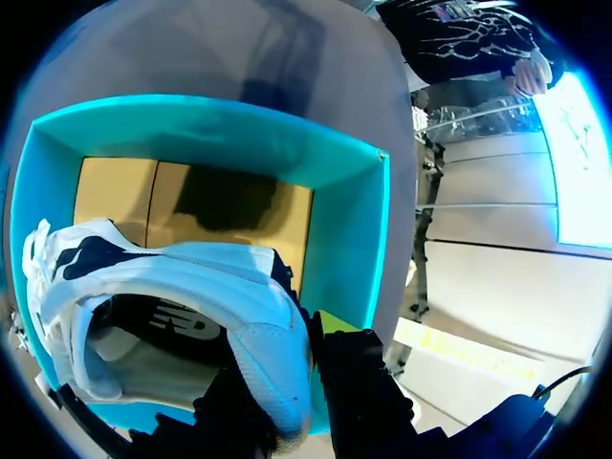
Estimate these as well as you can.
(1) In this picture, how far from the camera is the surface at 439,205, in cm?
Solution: Roughly 128.6 cm
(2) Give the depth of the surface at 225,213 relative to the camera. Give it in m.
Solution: Roughly 0.231 m
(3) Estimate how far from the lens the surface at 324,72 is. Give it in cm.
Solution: Roughly 27.9 cm
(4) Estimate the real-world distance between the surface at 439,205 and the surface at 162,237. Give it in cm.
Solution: Roughly 163.4 cm
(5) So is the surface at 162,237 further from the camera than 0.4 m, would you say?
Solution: No
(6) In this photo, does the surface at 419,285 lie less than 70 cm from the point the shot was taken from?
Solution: No
